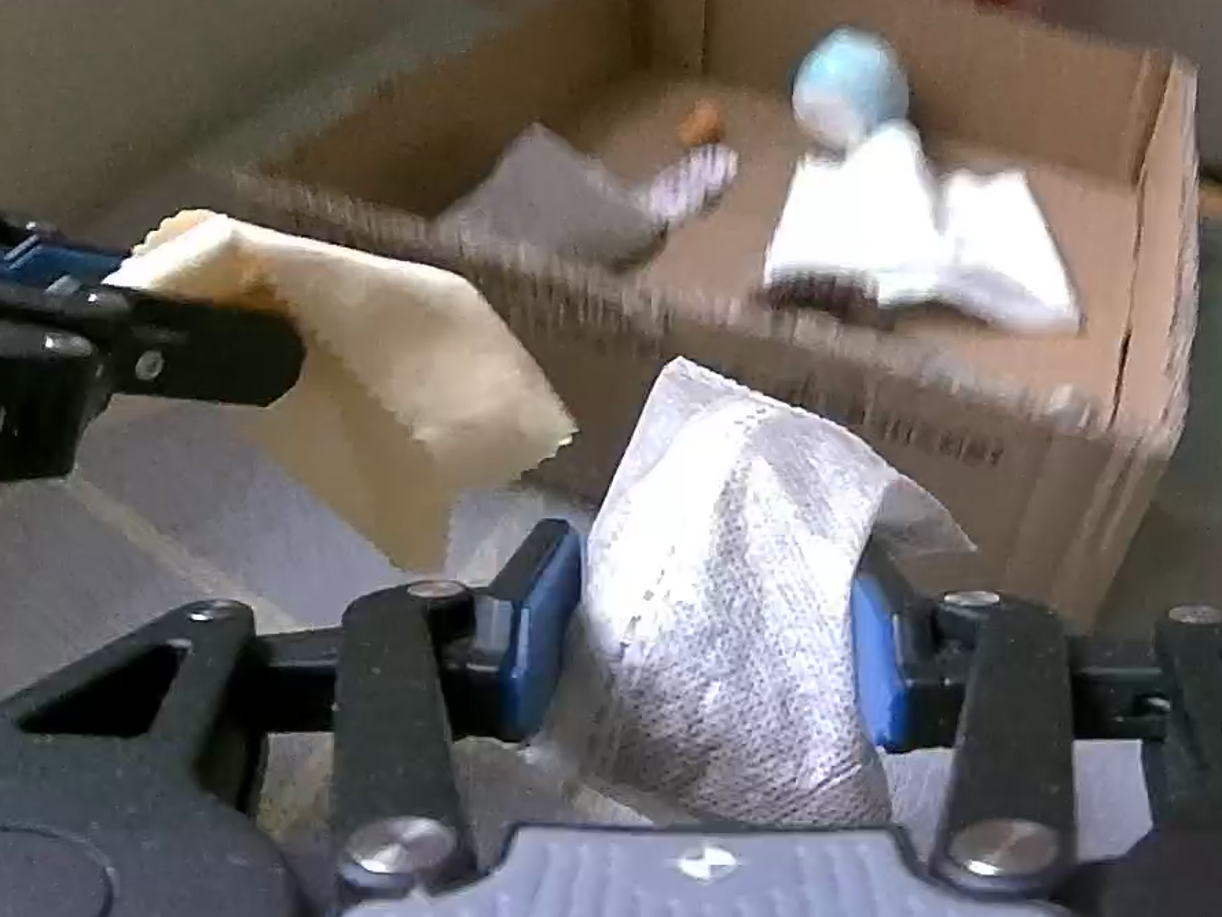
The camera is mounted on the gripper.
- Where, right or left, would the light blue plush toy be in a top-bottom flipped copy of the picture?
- right
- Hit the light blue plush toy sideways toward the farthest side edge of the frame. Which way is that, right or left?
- left
